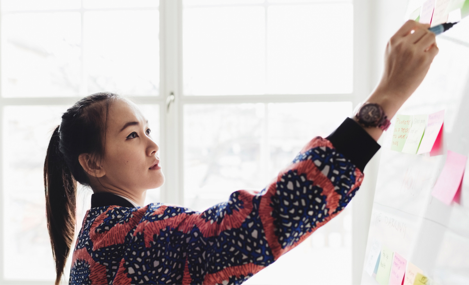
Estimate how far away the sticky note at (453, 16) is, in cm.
66.7
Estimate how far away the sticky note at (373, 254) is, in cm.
97.4
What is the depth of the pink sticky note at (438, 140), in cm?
70.9
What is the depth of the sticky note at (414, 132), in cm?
81.1
